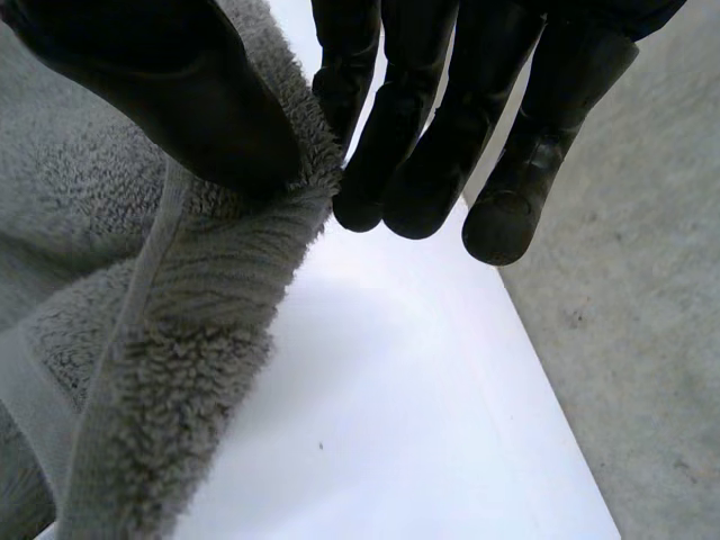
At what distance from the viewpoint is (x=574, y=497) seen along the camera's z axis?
55.0 cm

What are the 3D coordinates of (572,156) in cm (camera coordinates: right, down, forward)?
(29.4, -14.9, 60.0)

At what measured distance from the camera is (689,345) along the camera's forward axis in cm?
51.7

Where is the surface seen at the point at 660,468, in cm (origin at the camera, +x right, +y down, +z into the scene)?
(37.6, 25.0, 54.2)

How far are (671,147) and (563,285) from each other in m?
0.210

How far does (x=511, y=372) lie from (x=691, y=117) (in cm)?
37.0

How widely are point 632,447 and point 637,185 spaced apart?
333 millimetres

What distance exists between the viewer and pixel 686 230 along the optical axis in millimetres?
514

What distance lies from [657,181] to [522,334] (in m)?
0.260

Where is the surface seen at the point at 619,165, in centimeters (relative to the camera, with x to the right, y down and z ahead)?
(33.5, -12.8, 56.0)

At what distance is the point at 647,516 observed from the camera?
0.554 metres

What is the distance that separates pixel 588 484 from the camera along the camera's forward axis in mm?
584

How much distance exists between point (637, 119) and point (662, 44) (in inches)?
3.44

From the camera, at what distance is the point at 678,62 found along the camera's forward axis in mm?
513

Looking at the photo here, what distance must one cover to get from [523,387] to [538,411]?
1.39 inches

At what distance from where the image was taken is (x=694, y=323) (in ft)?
1.682

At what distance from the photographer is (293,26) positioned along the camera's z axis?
24.23 inches

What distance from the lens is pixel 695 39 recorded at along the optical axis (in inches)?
19.76
